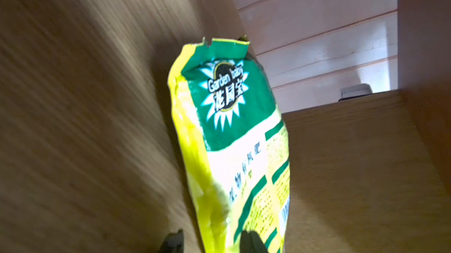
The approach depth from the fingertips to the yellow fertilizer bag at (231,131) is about four centimetres.
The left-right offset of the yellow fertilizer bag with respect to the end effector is one centimetre right.
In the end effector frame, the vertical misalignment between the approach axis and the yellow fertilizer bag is two centimetres up.
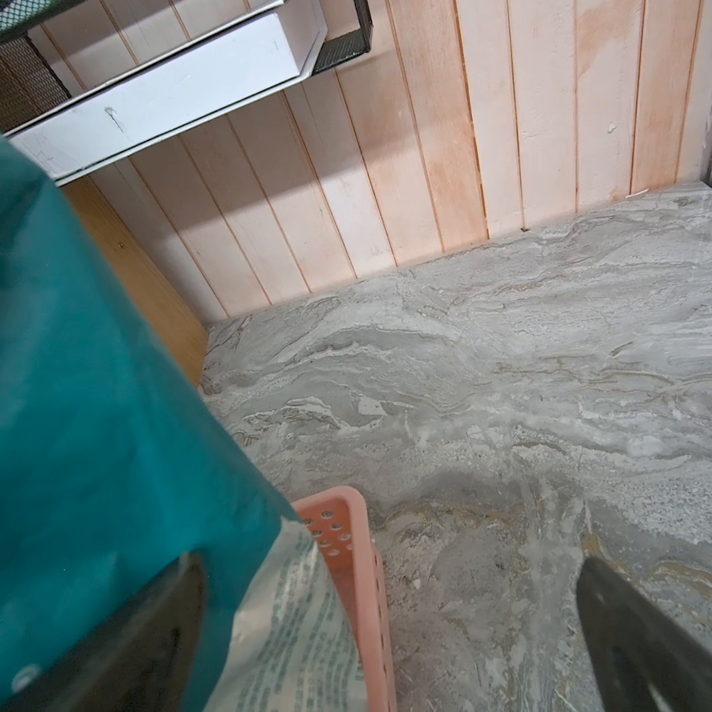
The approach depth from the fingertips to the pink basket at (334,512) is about thirteen centimetres.
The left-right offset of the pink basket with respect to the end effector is four centimetres left.
